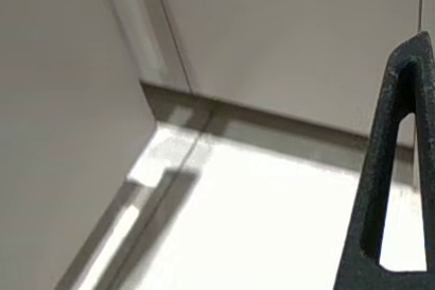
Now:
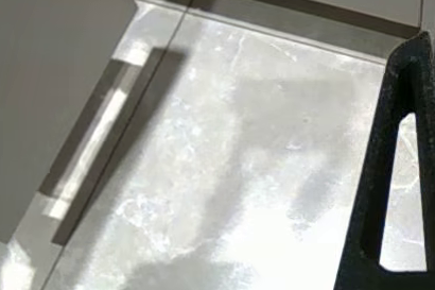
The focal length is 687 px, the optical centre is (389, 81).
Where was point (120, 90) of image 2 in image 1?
[133, 207]
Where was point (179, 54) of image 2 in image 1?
[191, 175]
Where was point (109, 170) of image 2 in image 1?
[118, 282]
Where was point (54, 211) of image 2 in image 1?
out of view
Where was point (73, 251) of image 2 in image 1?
out of view
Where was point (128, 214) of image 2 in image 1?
out of view
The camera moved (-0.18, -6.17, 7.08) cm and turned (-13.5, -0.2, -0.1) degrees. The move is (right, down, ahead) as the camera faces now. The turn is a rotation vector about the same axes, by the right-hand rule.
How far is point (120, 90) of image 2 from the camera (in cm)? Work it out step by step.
Match in image 1: (133, 207)
Lens distortion: small
With the camera's turn undone = (133, 207) rotated by (13.5, 0.2, 0.1) degrees = (139, 43)
Parallax in y = 43 − 90 = -47 px
Pixels from centre = 43 − 81 = -38 px
Depth = (focal length × move down − pixels from centre × move ahead) / parallax = (687 × (-6.17) − (-38) × 7.08) / (-47) = (-4238.79 − (-269.04)) / (-47) = -3969.75 / (-47) = 84.5 cm
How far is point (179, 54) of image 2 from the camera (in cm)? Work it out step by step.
Match in image 1: (191, 175)
Lens distortion: small
With the camera's turn undone = (191, 175) rotated by (13.5, 0.2, 0.1) degrees = (194, 12)
Parallax in y = 12 − 54 = -42 px
Pixels from centre = 12 − 81 = -69 px
Depth = (focal length × move down − pixels from centre × move ahead) / parallax = (687 × (-6.17) − (-69) × 7.08) / (-42) = (-4238.79 − (-488.52)) / (-42) = -3750.27 / (-42) = 89.3 cm
